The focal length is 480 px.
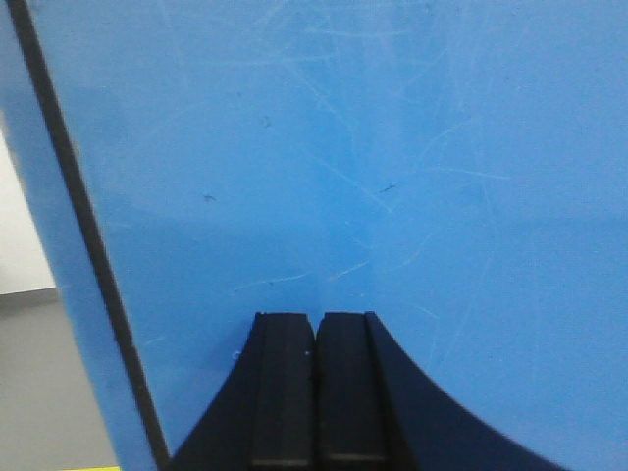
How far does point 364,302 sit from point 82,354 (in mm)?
73

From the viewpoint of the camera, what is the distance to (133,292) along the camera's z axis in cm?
11.9

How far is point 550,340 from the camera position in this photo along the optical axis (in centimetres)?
14.1

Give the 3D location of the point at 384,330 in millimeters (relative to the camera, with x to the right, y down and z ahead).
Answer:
(15, 24, 104)

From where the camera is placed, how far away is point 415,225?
0.411ft

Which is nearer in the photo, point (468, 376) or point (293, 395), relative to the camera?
point (293, 395)

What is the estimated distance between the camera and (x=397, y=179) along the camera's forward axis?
12.1 cm

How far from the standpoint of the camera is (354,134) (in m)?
0.12

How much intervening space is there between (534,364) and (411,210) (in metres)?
0.06

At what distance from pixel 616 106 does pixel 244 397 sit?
114 millimetres

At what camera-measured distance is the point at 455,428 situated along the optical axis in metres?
0.07

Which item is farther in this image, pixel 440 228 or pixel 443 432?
pixel 440 228

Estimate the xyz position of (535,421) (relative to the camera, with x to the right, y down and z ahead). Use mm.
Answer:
(68, 61, 149)

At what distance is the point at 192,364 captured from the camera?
0.13 metres

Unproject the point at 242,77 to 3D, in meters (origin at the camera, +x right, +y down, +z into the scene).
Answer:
(-0.016, -0.032, 0.110)

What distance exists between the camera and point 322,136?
0.378 ft

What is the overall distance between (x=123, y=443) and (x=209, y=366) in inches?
1.31

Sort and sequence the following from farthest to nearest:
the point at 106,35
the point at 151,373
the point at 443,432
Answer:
the point at 151,373, the point at 106,35, the point at 443,432

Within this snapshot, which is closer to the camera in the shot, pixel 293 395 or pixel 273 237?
pixel 293 395

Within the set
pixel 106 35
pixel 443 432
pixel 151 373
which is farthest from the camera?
pixel 151 373

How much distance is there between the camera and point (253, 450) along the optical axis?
0.223ft

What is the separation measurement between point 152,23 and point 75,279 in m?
0.06
